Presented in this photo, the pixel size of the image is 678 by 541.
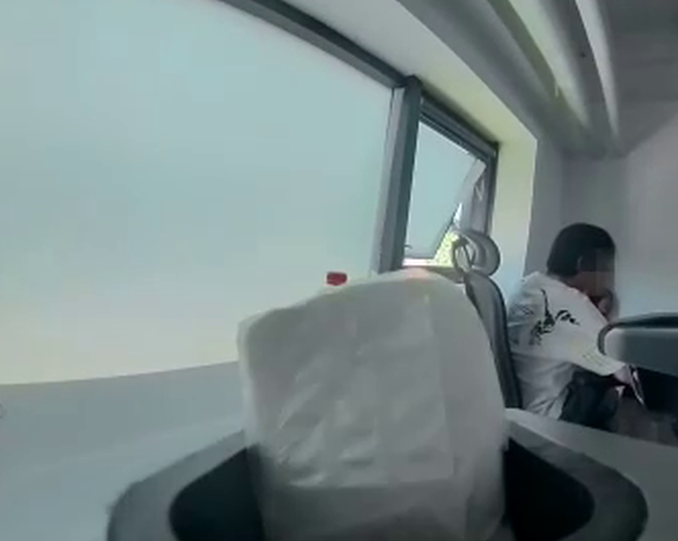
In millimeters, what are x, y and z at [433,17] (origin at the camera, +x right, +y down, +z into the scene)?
(296, -876, 840)

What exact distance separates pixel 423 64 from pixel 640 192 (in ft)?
7.186

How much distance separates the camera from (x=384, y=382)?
0.266ft

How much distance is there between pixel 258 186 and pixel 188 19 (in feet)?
1.809

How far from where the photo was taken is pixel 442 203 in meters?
1.816

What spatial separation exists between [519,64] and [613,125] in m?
0.954

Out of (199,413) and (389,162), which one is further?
(389,162)

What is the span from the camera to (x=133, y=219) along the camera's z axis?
75.3 centimetres

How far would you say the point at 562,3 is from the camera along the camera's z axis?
0.749 meters

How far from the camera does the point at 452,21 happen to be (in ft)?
2.981

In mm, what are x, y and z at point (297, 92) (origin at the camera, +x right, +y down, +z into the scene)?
(-160, -615, 989)

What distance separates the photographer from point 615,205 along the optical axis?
190.0cm

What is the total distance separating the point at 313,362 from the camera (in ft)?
0.292

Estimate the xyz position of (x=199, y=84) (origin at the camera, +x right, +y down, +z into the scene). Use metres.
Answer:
(-0.417, -0.526, 0.787)

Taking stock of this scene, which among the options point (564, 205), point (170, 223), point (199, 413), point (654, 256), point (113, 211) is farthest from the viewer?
point (564, 205)

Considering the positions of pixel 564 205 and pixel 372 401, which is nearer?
pixel 372 401

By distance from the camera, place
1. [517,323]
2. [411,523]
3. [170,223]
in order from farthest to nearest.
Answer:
[517,323]
[170,223]
[411,523]

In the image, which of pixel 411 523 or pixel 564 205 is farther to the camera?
pixel 564 205

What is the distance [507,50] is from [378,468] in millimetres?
1665

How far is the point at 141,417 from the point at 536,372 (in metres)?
1.037

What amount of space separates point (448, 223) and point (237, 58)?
1.546 m

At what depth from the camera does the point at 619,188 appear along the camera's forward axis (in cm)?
186.3

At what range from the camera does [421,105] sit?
1259mm
